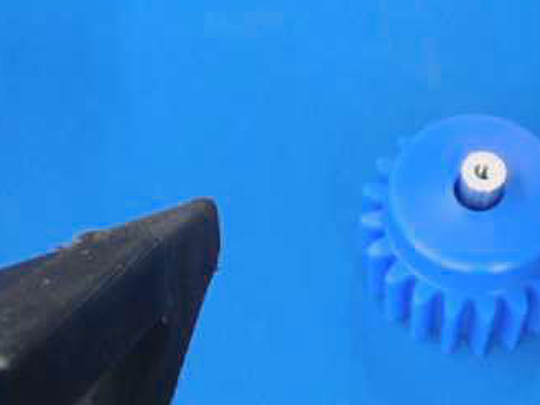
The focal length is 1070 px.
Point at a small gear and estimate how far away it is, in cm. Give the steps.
Position in the image: (468, 223)
Opposite edges: (469, 116), (469, 341)
Size in pixels = 341 − 116 = 225 px
True size ≈ 6.5 cm
Distance from the camera = focal length × true size ÷ size in pixels = 1070 × 6.5 ÷ 225 = 30.9 cm
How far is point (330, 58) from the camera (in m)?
0.363
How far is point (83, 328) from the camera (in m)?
0.106
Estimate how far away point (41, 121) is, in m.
0.347
